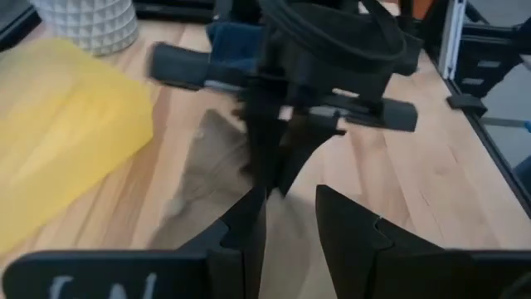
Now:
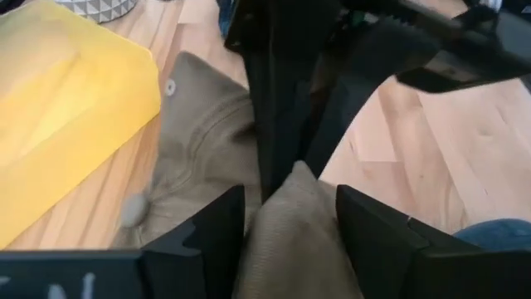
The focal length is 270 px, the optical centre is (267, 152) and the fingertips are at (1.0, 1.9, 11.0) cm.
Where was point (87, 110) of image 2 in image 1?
[87, 138]
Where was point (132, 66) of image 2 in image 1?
[129, 99]
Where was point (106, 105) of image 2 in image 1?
[104, 134]
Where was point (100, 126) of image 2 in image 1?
[97, 152]
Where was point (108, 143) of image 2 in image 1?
[103, 165]
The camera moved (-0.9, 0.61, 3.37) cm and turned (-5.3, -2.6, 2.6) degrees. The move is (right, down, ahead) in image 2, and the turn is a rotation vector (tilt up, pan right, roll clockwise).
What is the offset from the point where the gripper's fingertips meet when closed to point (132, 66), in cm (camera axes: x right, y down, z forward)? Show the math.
Match in image 1: (129, 99)
Lens distortion: small, but the point shifts too little to triangulate reliably
Estimated depth ≈ 29.1 cm
Right of the camera ≈ -14.8 cm
Down from the camera ≈ -9.4 cm
Offset = (right, down, depth) - fingertips = (-14.8, -9.4, 29.1) - (1.0, 1.9, 11.0) = (-15.8, -11.3, 18.1) cm
Between the fingers? no
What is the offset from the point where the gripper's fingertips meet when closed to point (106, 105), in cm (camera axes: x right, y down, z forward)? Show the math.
Match in image 1: (104, 134)
Lens distortion: small, but the point shifts too little to triangulate reliably
Estimated depth ≈ 23.9 cm
Right of the camera ≈ -14.5 cm
Down from the camera ≈ -4.2 cm
Offset = (right, down, depth) - fingertips = (-14.5, -4.2, 23.9) - (1.0, 1.9, 11.0) = (-15.5, -6.1, 12.9) cm
Between the fingers? no
